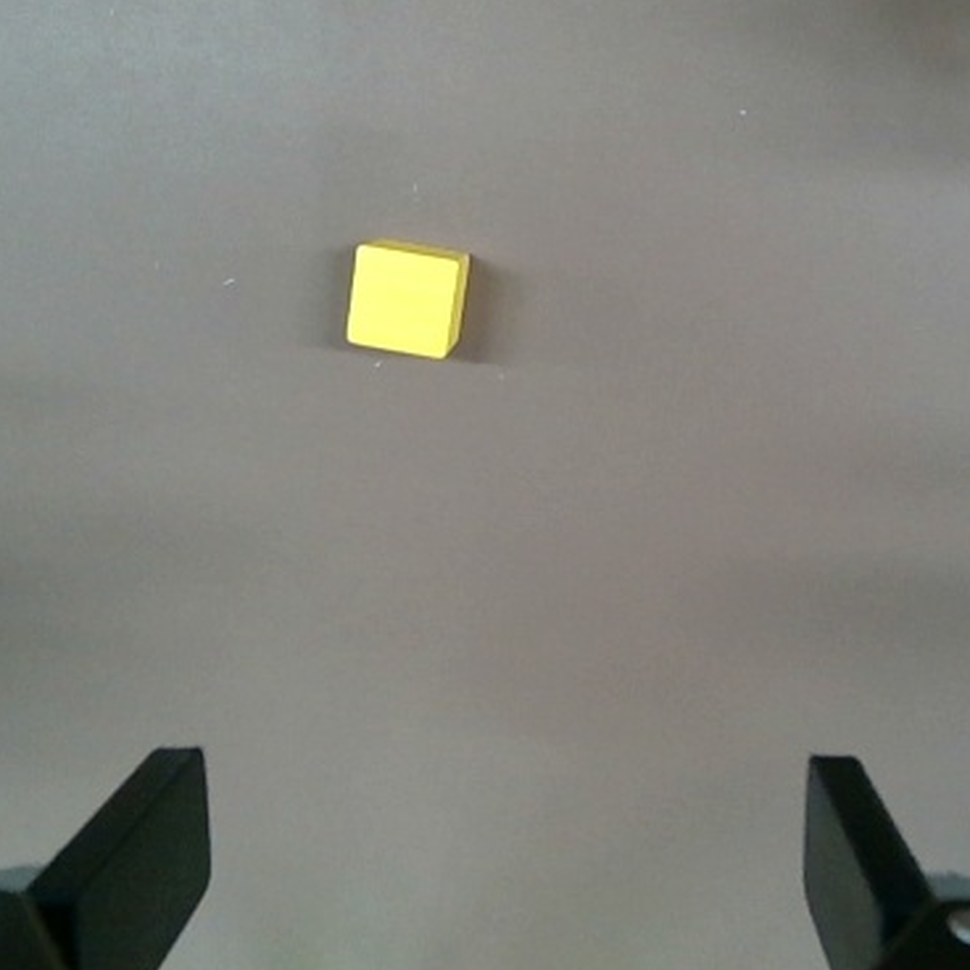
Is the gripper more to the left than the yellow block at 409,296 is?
no
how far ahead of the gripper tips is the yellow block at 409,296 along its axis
approx. 345 millimeters
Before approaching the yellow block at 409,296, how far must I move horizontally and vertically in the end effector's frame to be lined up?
71 millimeters to the left, 76 millimeters up
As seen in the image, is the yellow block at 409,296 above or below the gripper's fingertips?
above
